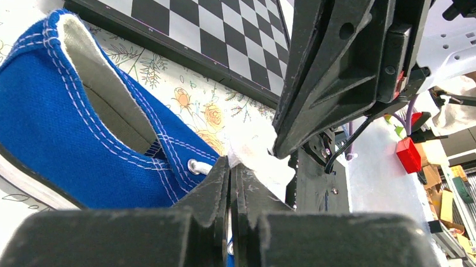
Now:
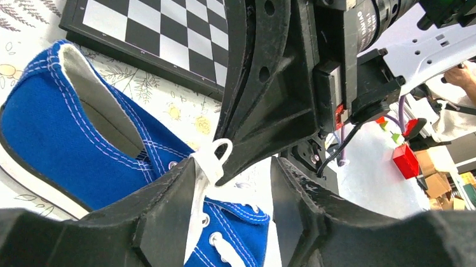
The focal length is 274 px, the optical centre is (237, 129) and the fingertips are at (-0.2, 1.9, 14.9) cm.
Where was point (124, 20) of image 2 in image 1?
out of view
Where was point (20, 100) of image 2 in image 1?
[9, 83]
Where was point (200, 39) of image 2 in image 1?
[212, 18]
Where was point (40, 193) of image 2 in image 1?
[33, 194]
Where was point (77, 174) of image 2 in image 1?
[79, 175]
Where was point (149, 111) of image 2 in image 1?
[158, 98]
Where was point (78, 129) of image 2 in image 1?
[81, 121]
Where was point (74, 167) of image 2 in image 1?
[75, 166]
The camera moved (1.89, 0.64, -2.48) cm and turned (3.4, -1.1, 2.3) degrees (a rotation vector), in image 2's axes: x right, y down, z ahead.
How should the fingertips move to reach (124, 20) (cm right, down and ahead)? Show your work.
Match in image 1: out of view, so can't triangulate
Estimated depth ≈ 26.4 cm
Right of the camera = (x − centre x) × depth ÷ focal length = (124 − 237) × 26.4 ÷ 274 = -10.9 cm
Down from the camera = (y − centre y) × depth ÷ focal length = (20 − 129) × 26.4 ÷ 274 = -10.5 cm
From the fingertips = (right, down, depth) − fingertips = (-10.9, -10.5, 26.4) − (-0.2, 1.9, 14.9) = (-10.7, -12.4, 11.5) cm
Between the fingers? no
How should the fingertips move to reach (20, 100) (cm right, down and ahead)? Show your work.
Match in image 1: (9, 83)
Lens distortion: small
Corrected for the turn = (9, 83) rotated by (-3.4, 1.1, -2.3) degrees = (18, 109)
Shift in y = 109 − 100 = 9 px, too small to triangulate
Estimated depth ≈ 14.0 cm
Right of the camera ≈ -11.3 cm
Down from the camera ≈ -1.5 cm
From the fingertips = (right, down, depth) − fingertips = (-11.3, -1.5, 14.0) − (-0.2, 1.9, 14.9) = (-11.1, -3.4, -0.9) cm
Between the fingers? no
